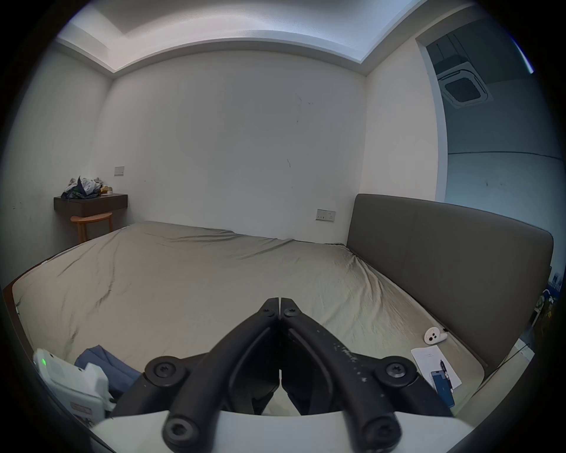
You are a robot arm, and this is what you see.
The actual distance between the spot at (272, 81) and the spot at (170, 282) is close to 1705 mm.
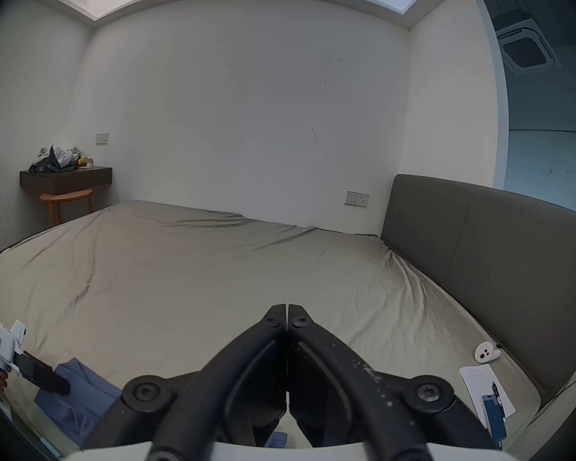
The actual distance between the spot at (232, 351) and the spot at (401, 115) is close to 1695 mm.
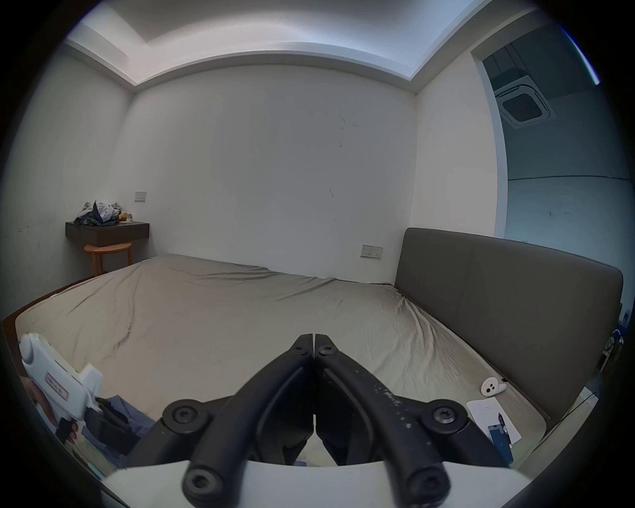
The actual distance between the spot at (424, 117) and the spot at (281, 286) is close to 1796 mm.
